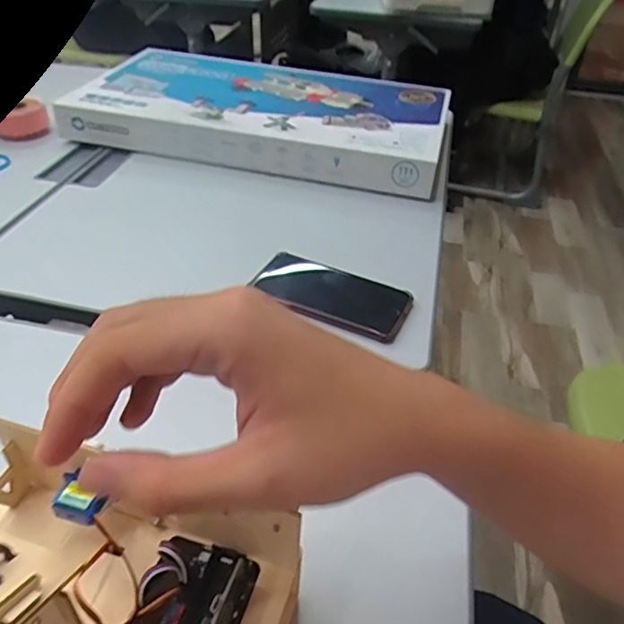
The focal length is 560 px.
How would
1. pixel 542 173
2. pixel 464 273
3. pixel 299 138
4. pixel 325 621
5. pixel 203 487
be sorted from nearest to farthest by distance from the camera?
pixel 203 487 → pixel 325 621 → pixel 299 138 → pixel 464 273 → pixel 542 173

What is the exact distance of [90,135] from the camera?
2.605 feet

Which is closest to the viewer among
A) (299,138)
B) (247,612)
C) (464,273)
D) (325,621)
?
(247,612)

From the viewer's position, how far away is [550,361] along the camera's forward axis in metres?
1.411

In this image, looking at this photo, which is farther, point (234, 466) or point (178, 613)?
point (178, 613)

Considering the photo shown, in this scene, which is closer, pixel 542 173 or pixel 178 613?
pixel 178 613

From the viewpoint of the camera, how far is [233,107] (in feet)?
2.663

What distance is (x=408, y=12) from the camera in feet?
4.836

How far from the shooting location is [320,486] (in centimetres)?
20.5

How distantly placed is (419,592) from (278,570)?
10.0 cm

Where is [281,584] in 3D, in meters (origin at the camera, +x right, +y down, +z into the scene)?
(-0.016, 0.148, 0.307)

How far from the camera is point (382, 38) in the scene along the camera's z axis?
60.79 inches

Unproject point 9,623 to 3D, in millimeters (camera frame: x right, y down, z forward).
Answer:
(-103, 107, 193)

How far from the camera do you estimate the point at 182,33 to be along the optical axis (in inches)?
63.29

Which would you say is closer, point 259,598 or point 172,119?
point 259,598

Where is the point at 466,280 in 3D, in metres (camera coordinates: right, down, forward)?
(0.446, -0.092, 1.623)

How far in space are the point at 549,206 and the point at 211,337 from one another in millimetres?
1909

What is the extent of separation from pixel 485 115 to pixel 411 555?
1.985m

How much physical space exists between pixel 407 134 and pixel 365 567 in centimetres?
55.9

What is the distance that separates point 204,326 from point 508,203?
1.928 m

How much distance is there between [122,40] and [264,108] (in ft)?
3.732

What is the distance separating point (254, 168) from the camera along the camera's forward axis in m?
0.784

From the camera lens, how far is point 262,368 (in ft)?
0.657
